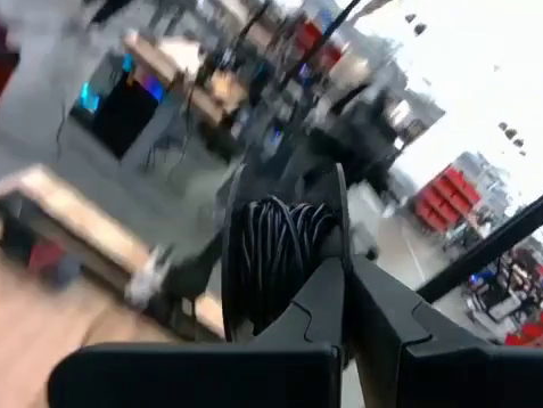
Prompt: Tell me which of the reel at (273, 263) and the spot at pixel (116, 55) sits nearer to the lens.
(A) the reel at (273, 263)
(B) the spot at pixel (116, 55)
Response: A

